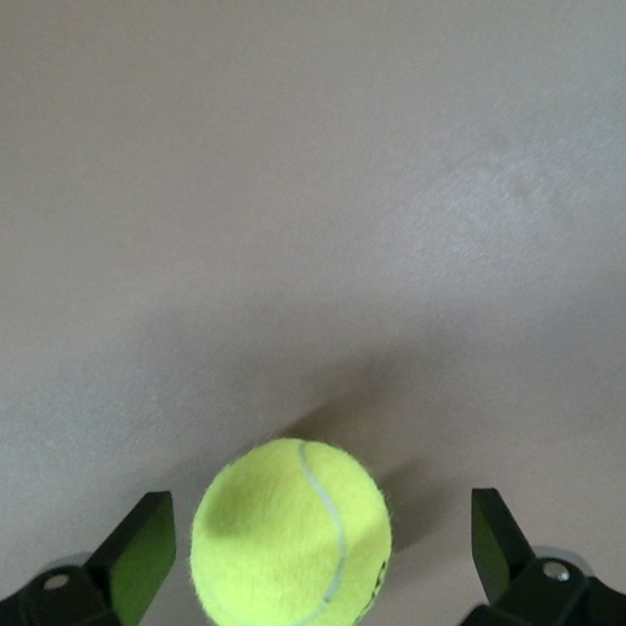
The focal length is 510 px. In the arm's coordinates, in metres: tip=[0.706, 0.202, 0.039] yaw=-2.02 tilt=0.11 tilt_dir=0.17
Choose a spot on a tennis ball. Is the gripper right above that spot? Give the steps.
Tennis ball: pixel (292, 532)
Where the gripper would land: (323, 498)
Gap right in the picture ≈ -0.007 m
Gap up in the picture ≈ -0.006 m
Picture right, in the arm's axes = (cos(yaw), sin(yaw)) = (cos(-2.02), sin(-2.02)) = (-0.434, -0.901)
Picture up, in the arm's axes = (-sin(yaw), cos(yaw)) = (0.901, -0.434)
Move = gap right * picture right + gap up * picture up = -0.007 * (-0.434, -0.901) + (-0.006) * (0.901, -0.434) = (-0.002, 0.009) m
New position = tip + move = (0.706, 0.202) + (-0.002, 0.009) = (0.704, 0.211) m
Distance to move = sqrt((-0.002)^2 + 0.009^2) = 0.009 m
Lined up (within 0.02 m)? 0.009 < 0.02, so yes
